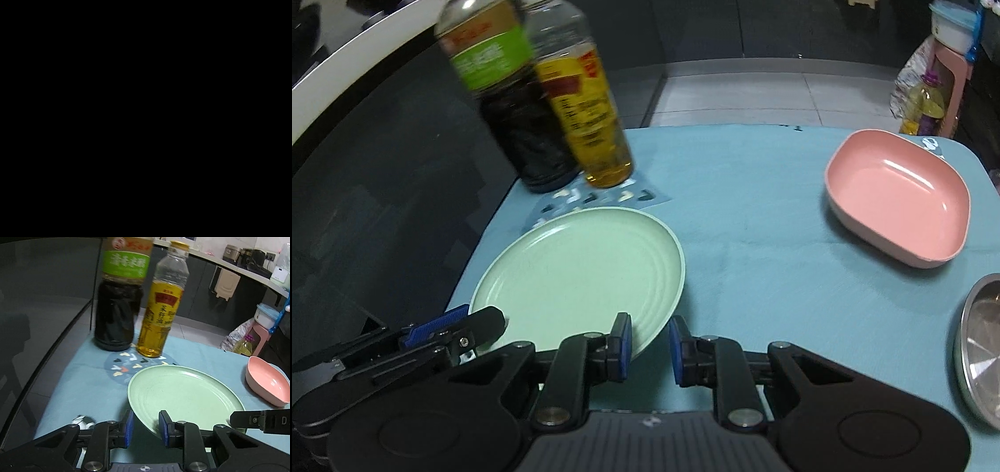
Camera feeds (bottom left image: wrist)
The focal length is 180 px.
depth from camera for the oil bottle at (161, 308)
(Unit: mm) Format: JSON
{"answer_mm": 290}
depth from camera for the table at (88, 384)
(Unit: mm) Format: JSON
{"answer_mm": 257}
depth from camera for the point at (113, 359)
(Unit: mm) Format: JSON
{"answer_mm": 320}
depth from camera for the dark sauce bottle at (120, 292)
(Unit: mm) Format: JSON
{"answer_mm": 277}
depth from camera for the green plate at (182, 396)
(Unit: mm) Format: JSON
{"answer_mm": 204}
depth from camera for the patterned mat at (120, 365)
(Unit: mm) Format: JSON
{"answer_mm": 310}
